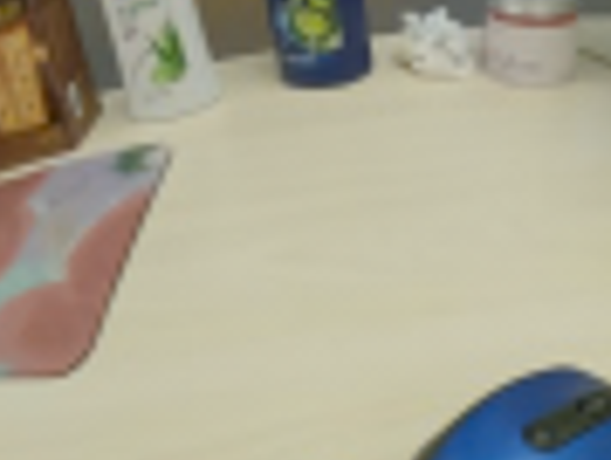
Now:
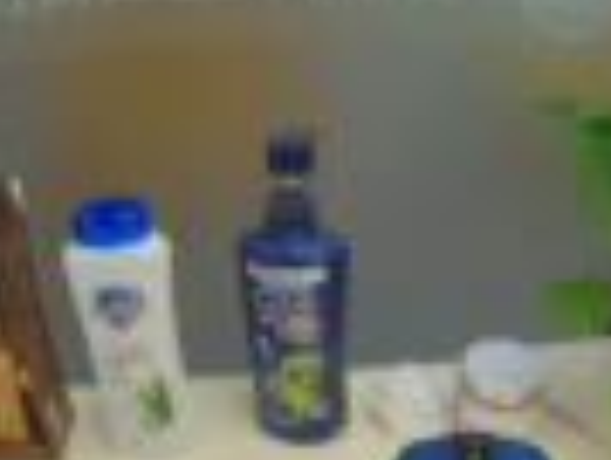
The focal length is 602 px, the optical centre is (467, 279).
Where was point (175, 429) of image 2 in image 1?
[188, 81]
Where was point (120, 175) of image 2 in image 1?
out of view
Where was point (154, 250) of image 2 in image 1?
out of view
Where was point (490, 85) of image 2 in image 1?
out of view
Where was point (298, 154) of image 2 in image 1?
out of view
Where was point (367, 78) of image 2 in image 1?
out of view
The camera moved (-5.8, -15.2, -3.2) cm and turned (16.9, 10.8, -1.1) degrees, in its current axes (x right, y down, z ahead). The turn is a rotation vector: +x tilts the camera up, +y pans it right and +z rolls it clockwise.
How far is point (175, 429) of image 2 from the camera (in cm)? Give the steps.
In image 1: (188, 81)
Lens distortion: too large to triangulate
Depth by eye ≈ 41.4 cm
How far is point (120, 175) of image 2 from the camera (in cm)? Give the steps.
In image 1: out of view, so can't triangulate
Depth by eye ≈ 50.1 cm
